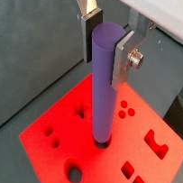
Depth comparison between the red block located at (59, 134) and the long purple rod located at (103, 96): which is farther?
The red block
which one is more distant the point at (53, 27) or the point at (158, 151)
The point at (53, 27)
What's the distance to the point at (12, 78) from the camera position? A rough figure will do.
Around 34 cm
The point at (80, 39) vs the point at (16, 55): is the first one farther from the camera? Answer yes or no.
Yes
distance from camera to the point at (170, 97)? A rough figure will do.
Around 37 cm
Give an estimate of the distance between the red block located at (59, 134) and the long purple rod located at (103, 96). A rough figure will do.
Around 14 cm
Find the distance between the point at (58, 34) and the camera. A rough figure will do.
Around 39 cm
